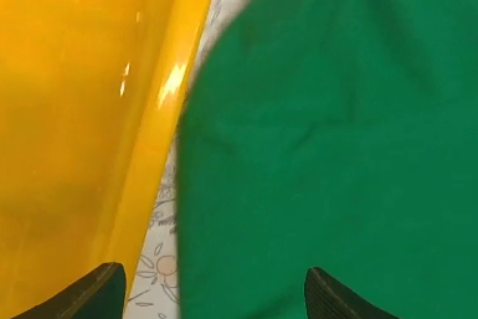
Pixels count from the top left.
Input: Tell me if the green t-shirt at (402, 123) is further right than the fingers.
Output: yes
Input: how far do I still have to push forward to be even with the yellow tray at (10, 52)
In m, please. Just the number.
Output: 0.103
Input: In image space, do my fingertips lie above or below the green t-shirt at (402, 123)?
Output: below
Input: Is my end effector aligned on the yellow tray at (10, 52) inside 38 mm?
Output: no
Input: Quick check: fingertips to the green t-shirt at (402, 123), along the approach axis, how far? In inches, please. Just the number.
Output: 4.3
